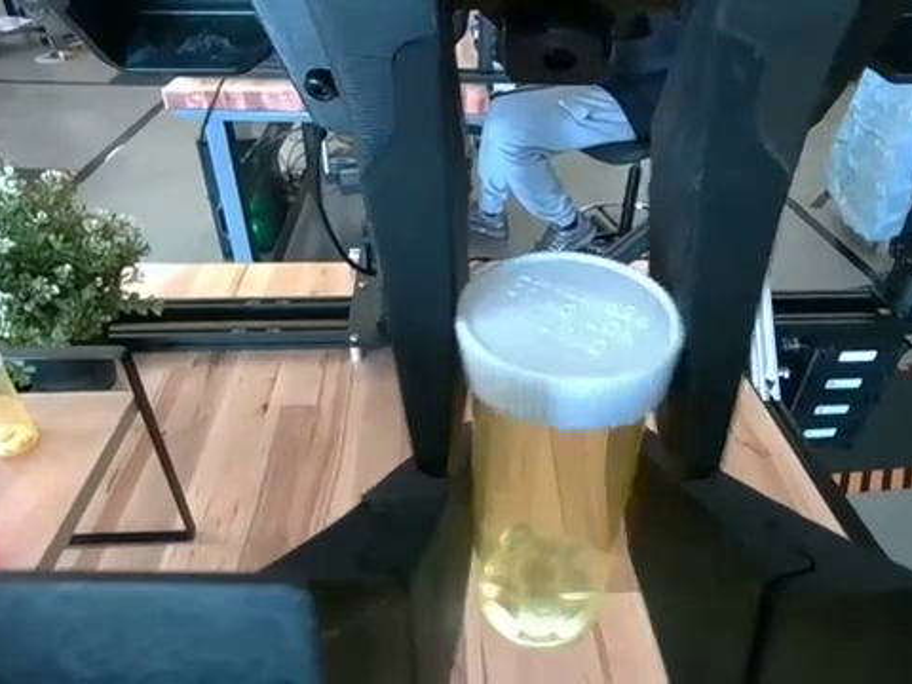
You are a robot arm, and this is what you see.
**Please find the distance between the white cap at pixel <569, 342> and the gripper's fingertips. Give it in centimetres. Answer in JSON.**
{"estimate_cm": 3.8}

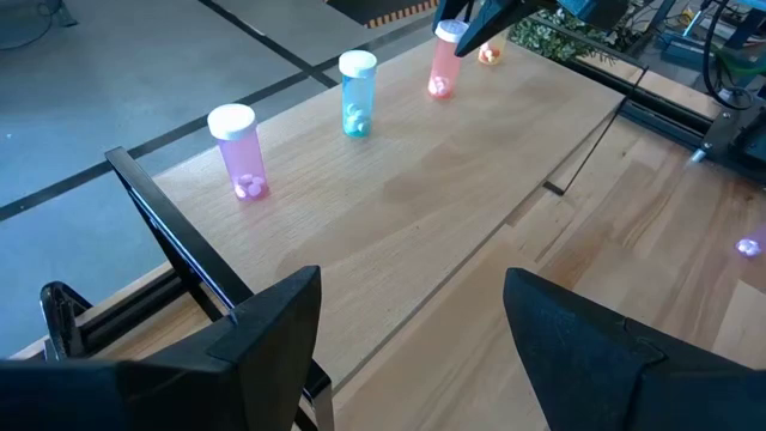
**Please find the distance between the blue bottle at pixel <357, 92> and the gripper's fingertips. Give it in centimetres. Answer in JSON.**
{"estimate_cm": 21.4}

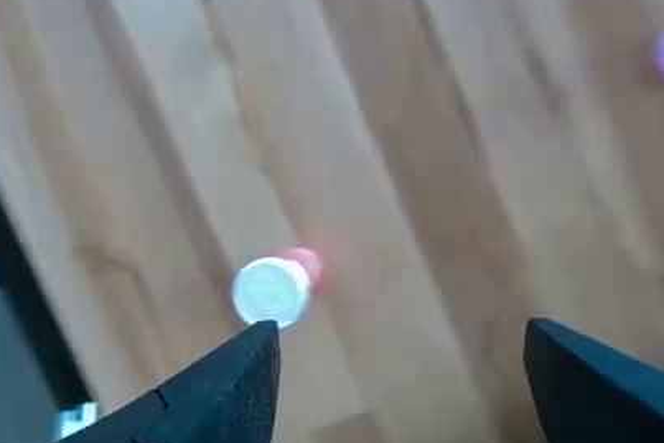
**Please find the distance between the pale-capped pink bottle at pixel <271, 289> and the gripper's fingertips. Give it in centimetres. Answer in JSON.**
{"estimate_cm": 9.6}

